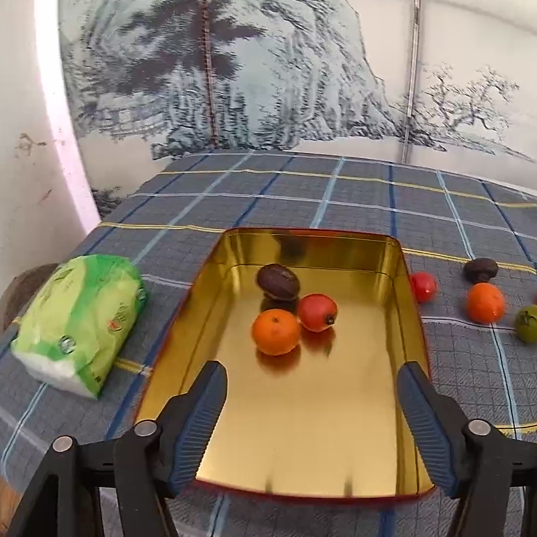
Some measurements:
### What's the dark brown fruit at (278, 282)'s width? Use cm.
approximately 4.1 centimetres

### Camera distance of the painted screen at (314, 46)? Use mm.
approximately 550 millimetres

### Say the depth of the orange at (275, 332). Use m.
approximately 0.229 metres

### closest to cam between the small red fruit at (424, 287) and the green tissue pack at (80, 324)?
the green tissue pack

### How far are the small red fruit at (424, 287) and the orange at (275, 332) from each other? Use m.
approximately 0.146 metres

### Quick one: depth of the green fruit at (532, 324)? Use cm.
approximately 23.4 centimetres

